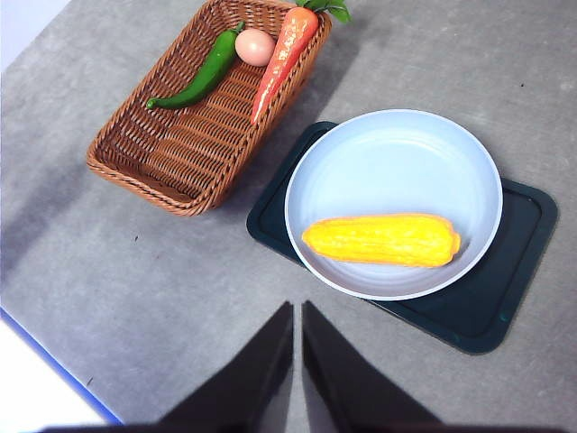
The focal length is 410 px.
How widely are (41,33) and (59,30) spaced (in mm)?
47

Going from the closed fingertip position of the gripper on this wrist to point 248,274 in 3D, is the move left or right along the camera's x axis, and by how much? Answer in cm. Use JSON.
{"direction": "left", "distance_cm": 5.0}

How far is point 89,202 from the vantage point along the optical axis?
1.731 ft

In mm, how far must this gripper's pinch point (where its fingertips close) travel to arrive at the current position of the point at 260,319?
284

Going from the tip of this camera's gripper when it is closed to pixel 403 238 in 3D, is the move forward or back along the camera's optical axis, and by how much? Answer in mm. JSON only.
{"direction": "forward", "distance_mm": 221}

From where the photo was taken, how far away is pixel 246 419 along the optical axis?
0.214 feet

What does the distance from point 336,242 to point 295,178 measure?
0.090m

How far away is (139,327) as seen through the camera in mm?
427

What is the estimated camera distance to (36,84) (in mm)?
683

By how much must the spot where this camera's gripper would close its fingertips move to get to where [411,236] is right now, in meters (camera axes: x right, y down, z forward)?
(0.096, -0.012, 0.219)

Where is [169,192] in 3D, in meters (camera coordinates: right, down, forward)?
(-0.136, -0.024, 0.438)

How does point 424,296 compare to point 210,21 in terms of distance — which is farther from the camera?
point 210,21

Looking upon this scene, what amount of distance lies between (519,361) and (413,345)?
0.081 metres

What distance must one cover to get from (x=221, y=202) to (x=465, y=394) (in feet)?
1.002

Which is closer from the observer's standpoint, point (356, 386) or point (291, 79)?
point (356, 386)

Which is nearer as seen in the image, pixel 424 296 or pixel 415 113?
pixel 424 296

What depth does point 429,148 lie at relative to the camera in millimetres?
415

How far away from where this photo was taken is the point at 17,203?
0.564 m

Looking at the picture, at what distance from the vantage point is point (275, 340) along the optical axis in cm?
9.3

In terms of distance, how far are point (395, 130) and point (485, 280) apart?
17.4cm

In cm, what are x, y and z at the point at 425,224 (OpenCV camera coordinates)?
(10.9, 0.8, 34.3)

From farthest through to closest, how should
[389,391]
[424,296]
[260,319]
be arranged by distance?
[260,319], [424,296], [389,391]

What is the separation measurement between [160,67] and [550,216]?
46.0cm

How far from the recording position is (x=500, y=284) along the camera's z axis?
1.143 ft

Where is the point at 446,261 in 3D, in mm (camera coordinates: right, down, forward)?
(126, 38, 341)

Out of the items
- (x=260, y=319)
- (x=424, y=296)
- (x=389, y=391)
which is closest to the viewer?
(x=389, y=391)

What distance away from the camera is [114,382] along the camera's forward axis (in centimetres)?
40.6
